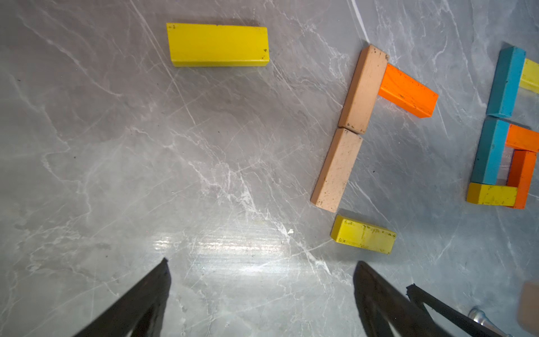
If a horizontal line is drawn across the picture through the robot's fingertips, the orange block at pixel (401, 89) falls above it.
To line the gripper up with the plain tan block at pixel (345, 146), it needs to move 9.4 centimetres to the right.
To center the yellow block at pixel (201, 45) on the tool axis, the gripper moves 5.6 centimetres to the left and 10.2 centimetres up.
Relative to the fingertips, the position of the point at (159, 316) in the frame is lower.
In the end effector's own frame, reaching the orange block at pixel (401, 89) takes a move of 16.5 centimetres to the right, 6.2 centimetres up and 17.6 centimetres forward.
